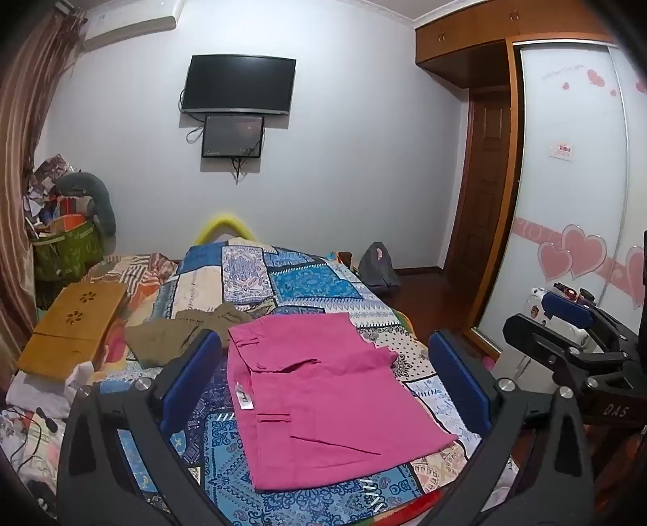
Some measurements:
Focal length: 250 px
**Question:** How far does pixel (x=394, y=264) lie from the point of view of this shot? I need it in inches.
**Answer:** approx. 92.3 inches

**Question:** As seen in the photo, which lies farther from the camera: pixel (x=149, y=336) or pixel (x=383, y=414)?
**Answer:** pixel (x=149, y=336)

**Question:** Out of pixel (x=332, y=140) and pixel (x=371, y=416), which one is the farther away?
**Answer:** pixel (x=332, y=140)

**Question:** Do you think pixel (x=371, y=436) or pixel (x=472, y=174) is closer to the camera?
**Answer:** pixel (x=371, y=436)

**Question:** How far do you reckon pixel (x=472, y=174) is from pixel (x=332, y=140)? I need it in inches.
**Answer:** approx. 56.3 inches

